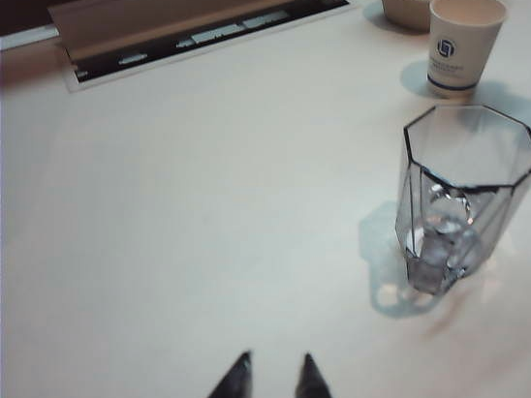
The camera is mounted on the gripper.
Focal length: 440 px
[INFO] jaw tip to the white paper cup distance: 0.397 metres.
